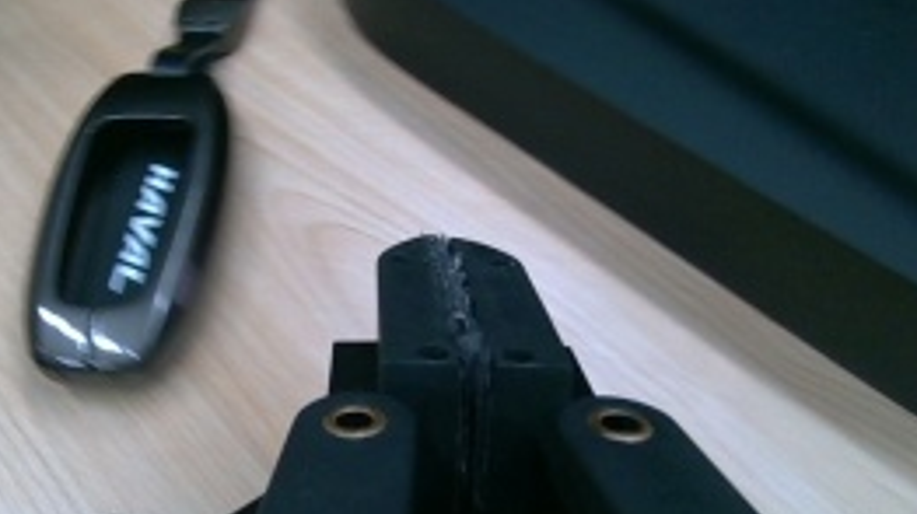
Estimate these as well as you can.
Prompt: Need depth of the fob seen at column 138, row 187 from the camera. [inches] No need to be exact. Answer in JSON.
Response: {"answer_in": 7}

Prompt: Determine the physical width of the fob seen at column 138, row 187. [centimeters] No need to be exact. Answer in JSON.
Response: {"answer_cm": 4}

